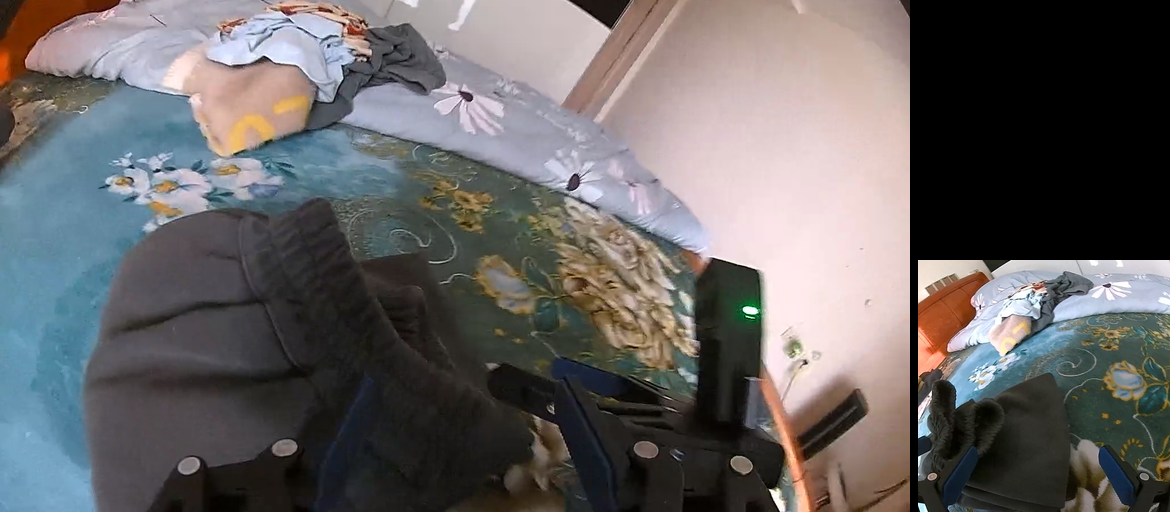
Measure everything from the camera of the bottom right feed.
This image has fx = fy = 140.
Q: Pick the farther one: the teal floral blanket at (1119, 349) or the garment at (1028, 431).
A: the teal floral blanket
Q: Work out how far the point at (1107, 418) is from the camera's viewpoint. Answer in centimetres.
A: about 17.2 cm
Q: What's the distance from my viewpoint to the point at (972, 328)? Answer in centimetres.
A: about 80.7 cm
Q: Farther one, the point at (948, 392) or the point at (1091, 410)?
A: the point at (1091, 410)
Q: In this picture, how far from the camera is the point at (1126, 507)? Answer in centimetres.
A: about 8.7 cm
